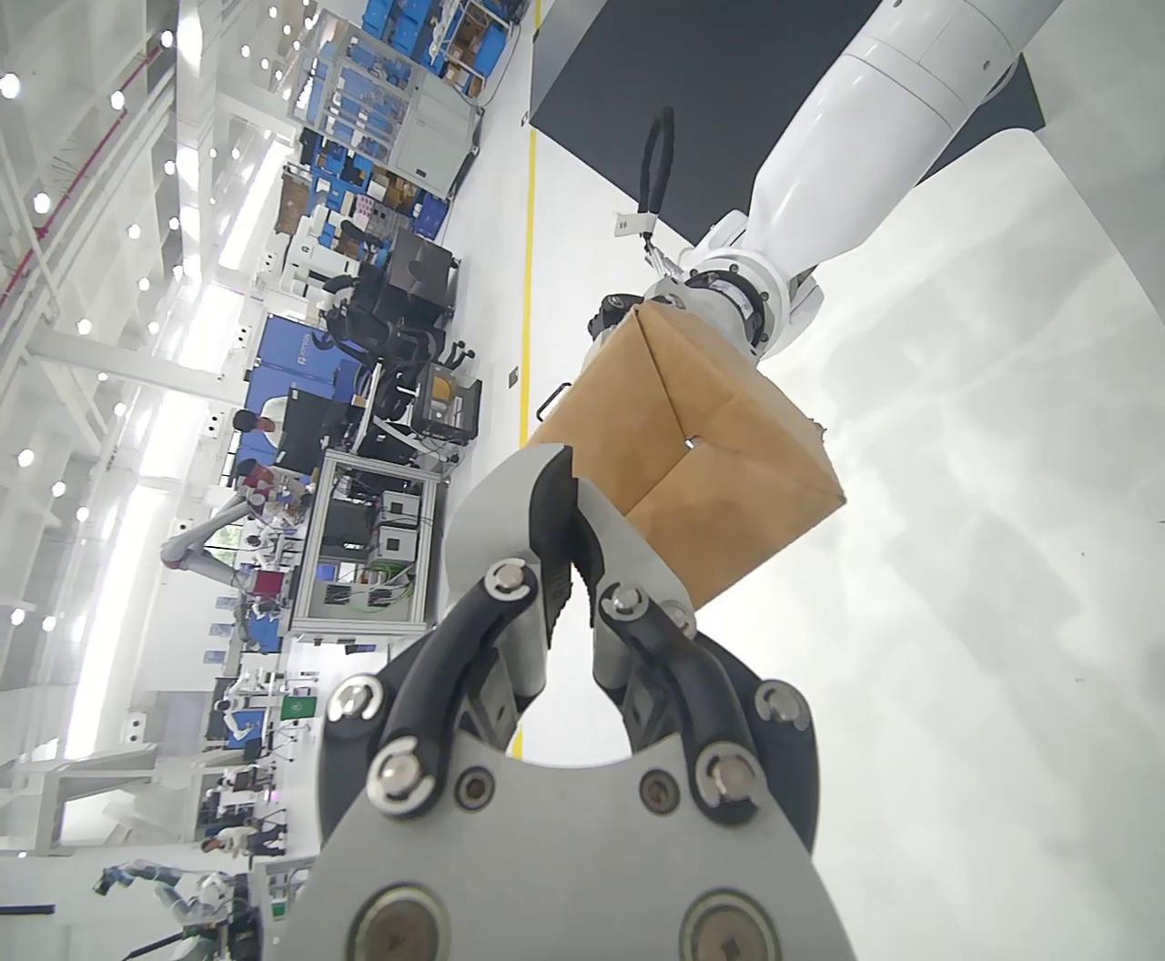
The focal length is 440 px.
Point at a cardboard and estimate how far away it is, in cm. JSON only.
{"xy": [717, 505], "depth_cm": 14.3}
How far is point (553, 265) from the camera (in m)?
2.695
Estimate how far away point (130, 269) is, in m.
6.393
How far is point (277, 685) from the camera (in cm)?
645.4
